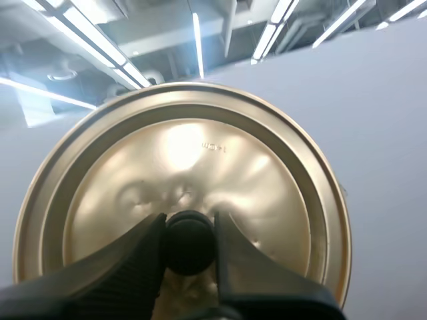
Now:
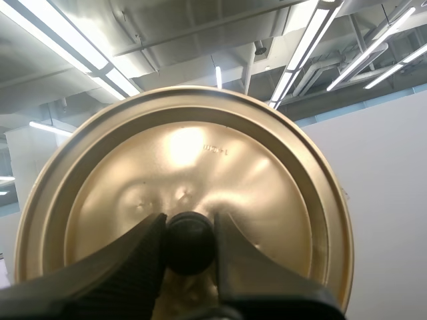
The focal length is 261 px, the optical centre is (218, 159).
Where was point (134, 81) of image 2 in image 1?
[101, 28]
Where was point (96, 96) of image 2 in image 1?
[57, 43]
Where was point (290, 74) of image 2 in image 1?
[273, 27]
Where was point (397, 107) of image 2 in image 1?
[404, 30]
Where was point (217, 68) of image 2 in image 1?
[195, 18]
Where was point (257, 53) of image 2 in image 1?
[238, 1]
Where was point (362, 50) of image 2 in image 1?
[349, 4]
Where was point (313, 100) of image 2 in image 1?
hidden
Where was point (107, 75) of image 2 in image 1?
[65, 15]
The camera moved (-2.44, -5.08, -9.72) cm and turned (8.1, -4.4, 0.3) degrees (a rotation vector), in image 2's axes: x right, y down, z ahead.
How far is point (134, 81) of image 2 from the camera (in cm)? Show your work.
Same point in image 1: (101, 28)
Lens distortion: small
Without the rotation = (101, 28) rotated by (-8.1, 4.4, -0.3) degrees = (130, 75)
Shift in y = 75 - 81 = -6 px, too small to triangulate
Depth by eye ≈ 383.4 cm
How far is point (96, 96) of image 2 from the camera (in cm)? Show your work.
Same point in image 1: (57, 43)
Lens distortion: small
Without the rotation = (57, 43) rotated by (-8.1, 4.4, -0.3) degrees = (90, 89)
Shift in y = 89 - 96 = -7 px, too small to triangulate
Depth by eye ≈ 299.9 cm
